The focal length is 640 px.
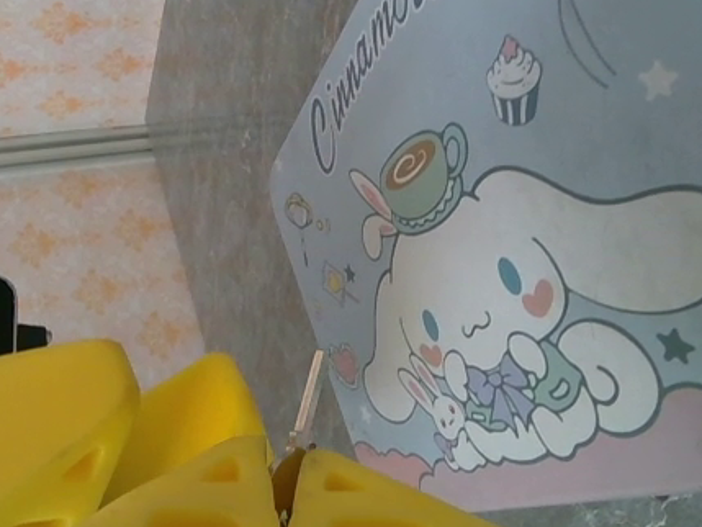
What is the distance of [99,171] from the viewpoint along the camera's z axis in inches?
31.66

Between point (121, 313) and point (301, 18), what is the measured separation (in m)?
0.507

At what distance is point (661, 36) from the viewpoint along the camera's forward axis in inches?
3.83

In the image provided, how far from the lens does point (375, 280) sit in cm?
18.6

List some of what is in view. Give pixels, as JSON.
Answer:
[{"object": "key", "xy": [306, 401]}]

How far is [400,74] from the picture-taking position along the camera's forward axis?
15.5 centimetres

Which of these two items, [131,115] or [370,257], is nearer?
[370,257]

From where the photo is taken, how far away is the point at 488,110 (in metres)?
0.132

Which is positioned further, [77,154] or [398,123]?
[77,154]

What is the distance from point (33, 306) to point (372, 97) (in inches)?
26.41

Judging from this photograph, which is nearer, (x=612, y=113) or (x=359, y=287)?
(x=612, y=113)

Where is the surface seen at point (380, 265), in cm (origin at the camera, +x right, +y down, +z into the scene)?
(0.8, 0.1, 18.2)

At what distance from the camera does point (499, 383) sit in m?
0.147

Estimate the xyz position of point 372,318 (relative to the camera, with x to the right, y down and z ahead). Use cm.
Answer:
(0.6, 1.6, 19.2)

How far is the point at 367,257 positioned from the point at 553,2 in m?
0.093

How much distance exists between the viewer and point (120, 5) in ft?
1.990

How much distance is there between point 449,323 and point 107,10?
0.586 meters

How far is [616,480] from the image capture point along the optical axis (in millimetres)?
123
